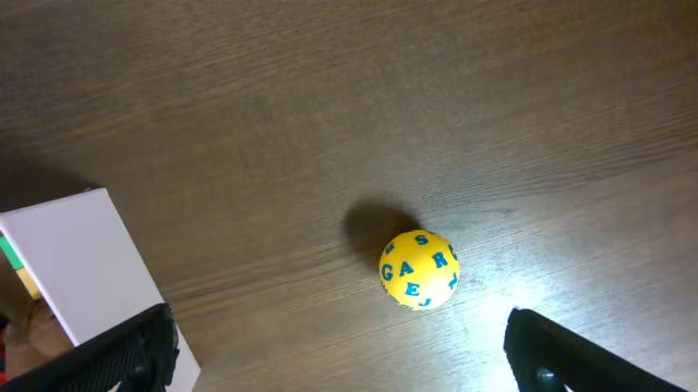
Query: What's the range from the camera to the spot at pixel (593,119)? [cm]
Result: 32.6cm from the camera.
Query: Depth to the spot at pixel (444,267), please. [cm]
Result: About 26.7cm.
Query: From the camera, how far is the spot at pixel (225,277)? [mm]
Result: It's roughly 313mm from the lens.
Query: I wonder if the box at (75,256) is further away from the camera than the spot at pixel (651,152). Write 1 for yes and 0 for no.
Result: 0
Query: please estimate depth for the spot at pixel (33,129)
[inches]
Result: Around 11.0in.
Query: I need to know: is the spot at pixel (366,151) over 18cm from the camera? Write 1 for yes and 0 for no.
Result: 1
